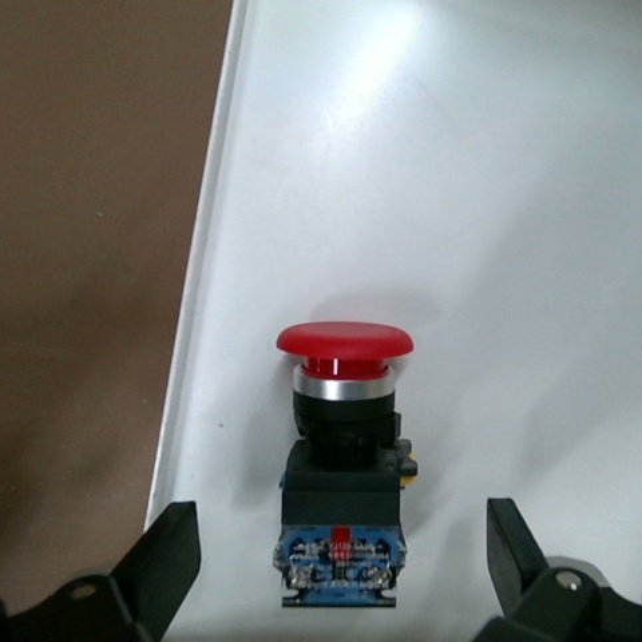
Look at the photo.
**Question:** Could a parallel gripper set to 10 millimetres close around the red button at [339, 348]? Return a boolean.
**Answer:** false

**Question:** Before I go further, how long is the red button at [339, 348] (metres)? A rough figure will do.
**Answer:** 0.05

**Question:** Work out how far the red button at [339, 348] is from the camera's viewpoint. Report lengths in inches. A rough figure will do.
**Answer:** 8

